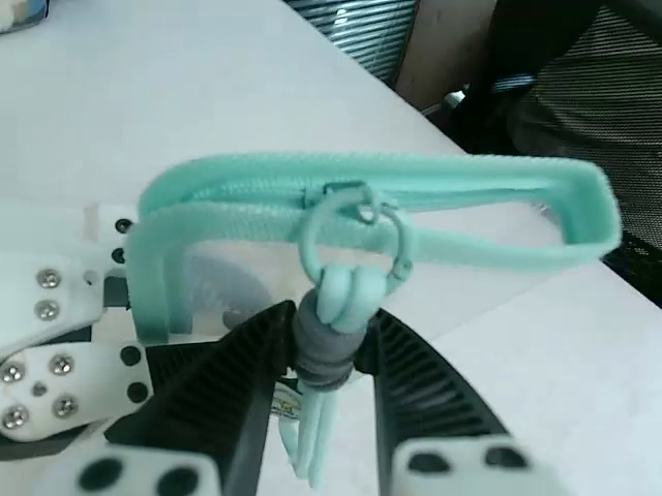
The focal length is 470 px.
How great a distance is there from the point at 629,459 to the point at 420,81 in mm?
1235

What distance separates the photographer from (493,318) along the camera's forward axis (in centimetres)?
37.3

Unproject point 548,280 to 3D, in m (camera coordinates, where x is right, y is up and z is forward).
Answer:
(0.183, -0.028, 0.413)

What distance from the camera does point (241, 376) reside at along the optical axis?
0.101 metres

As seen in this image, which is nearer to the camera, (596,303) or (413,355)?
(413,355)

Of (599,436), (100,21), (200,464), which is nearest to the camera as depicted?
(200,464)

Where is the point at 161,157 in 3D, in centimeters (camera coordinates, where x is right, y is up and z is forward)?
(-14.5, 7.4, 37.9)

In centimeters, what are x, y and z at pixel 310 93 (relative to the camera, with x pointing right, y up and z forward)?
(-3.1, 15.8, 47.7)

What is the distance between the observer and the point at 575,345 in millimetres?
377

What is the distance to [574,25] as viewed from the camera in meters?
0.594

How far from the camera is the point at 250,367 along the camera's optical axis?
0.344 ft

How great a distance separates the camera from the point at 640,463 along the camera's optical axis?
0.330 m

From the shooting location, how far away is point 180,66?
45.0 cm

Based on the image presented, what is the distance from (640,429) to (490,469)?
35.3 centimetres

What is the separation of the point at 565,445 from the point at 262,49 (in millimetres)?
461

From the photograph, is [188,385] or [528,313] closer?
[188,385]

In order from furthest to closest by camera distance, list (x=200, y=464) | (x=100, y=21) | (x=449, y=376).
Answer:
(x=100, y=21)
(x=449, y=376)
(x=200, y=464)

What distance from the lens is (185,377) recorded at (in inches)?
3.91

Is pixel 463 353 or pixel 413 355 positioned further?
pixel 463 353

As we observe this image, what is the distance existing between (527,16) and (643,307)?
17.54 inches

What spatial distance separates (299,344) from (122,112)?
35.5 cm

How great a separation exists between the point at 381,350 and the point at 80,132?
1.187 ft

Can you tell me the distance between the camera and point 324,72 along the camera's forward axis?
1.662 feet
